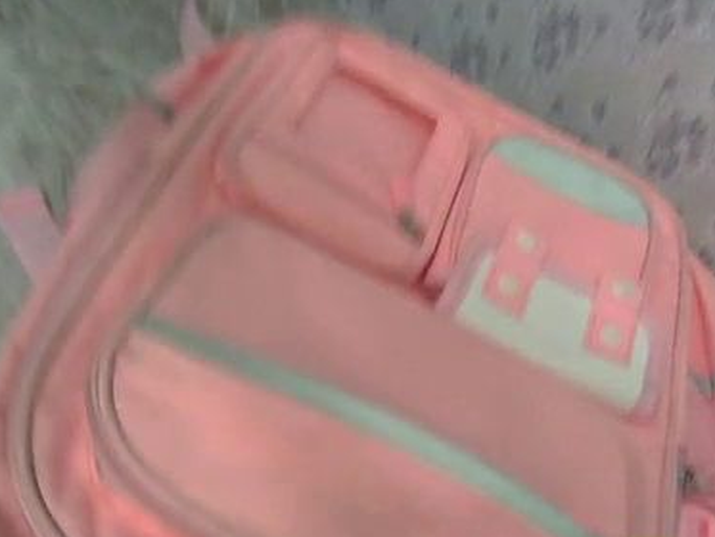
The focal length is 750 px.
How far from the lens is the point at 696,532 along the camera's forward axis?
339 millimetres

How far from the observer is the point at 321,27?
44.7cm

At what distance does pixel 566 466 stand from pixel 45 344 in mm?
205

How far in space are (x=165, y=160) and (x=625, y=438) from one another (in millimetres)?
245

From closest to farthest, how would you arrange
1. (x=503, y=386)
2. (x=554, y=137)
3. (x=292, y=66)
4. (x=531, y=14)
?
1. (x=503, y=386)
2. (x=292, y=66)
3. (x=554, y=137)
4. (x=531, y=14)

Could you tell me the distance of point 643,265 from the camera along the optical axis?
423 mm

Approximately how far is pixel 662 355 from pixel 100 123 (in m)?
0.36

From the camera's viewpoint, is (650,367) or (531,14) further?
(531,14)

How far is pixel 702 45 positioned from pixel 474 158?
0.16 m

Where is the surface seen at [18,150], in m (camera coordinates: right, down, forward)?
(-0.193, -0.067, 0.438)

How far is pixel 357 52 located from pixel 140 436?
0.28 m

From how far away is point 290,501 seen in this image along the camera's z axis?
0.24 metres

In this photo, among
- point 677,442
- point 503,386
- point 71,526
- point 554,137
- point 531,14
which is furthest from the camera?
point 531,14

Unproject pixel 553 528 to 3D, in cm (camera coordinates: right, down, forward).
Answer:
(7.2, 9.5, 26.7)

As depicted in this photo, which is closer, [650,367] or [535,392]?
[535,392]

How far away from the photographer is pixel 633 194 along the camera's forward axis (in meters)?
0.46

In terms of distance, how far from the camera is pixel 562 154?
1.504ft

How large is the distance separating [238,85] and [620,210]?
0.23 meters

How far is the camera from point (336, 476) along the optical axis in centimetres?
25.4

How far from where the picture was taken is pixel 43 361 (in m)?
0.27

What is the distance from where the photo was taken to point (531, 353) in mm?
354

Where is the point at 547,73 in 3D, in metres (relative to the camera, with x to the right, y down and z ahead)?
(0.138, -0.141, 0.542)

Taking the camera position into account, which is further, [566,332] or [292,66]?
[292,66]
